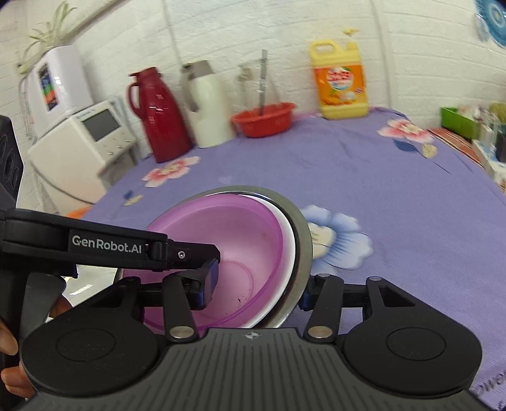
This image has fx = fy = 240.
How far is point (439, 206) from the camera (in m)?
0.226
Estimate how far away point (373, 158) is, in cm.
36.5
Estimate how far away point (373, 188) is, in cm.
29.6
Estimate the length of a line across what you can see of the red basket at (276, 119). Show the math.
Actual size ≈ 14.1 cm
Opposite edges: (240, 127), (292, 115)
Size in the image = √((292 − 240)² + (127 − 115)²) = 53 px
